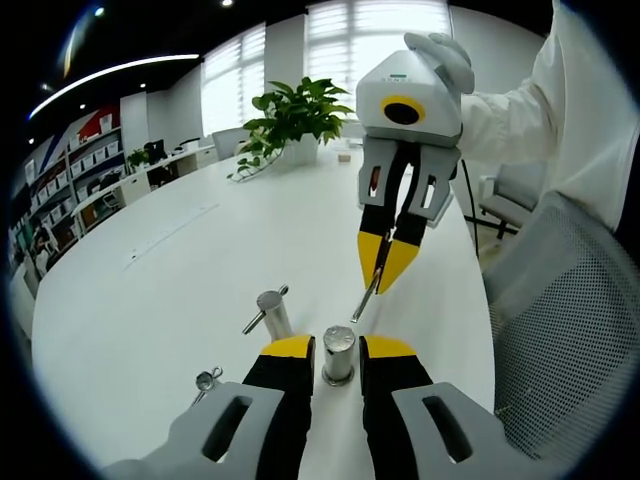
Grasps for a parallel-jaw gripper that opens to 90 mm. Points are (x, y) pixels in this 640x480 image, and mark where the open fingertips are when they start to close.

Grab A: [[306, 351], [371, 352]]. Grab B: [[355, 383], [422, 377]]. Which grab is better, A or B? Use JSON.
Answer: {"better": "A", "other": "misses"}

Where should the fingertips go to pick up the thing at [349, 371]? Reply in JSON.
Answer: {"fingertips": [[313, 371], [362, 345]]}

